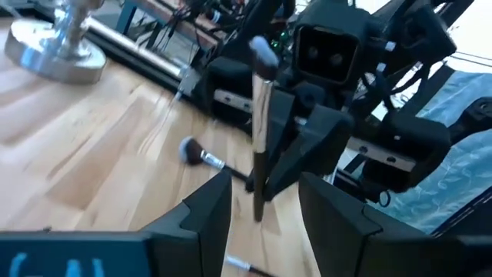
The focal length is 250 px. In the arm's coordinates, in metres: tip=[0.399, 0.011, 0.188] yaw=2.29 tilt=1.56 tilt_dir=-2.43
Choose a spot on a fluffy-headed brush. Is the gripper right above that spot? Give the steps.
Fluffy-headed brush: pixel (196, 152)
Going straight down, the gripper lands: below the picture
Error right in the picture ~ -0.026 m
Error up in the picture ~ 0.290 m
Picture right, in the arm's axes = (cos(yaw), sin(yaw)) = (cos(2.29), sin(2.29)) = (-0.659, 0.752)
Picture up, in the arm's axes = (-sin(yaw), cos(yaw)) = (-0.752, -0.659)
Move = error right * picture right + error up * picture up = -0.026 * (-0.659, 0.752) + 0.290 * (-0.752, -0.659) = (-0.201, -0.211) m
New position = tip + move = (0.399, 0.011) + (-0.201, -0.211) = (0.198, -0.200) m
Distance to move = sqrt((-0.201)**2 + (-0.211)**2) = 0.291 m
Lined up (within 0.02 m)? 0.291 >= 0.02, so no
